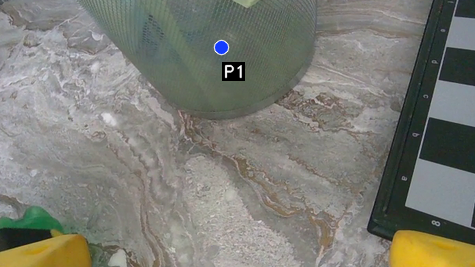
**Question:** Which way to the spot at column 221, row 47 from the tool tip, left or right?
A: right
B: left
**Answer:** B: left

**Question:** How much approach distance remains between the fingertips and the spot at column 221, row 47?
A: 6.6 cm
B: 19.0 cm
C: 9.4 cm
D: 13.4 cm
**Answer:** B: 19.0 cm

